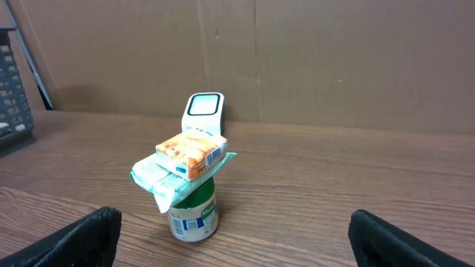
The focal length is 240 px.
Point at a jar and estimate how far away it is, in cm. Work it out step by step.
Location: (194, 213)
Edge pixels: (173, 233), (215, 202)
Span in the image = √((215 − 173)² + (233 − 202)²) = 52 px
True span ≈ 6.7 cm
Depth = focal length × true span / span in the image = 240 × 6.7 / 52 = 30.9 cm
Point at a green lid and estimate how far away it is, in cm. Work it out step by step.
Location: (202, 193)
Edge pixels: (183, 209), (214, 185)
Span in the image = √((214 − 183)² + (209 − 185)²) = 39 px
True span ≈ 4.7 cm
Depth = focal length × true span / span in the image = 240 × 4.7 / 39 = 28.9 cm
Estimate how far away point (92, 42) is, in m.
0.740
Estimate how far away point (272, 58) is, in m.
0.576
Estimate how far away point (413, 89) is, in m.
0.505
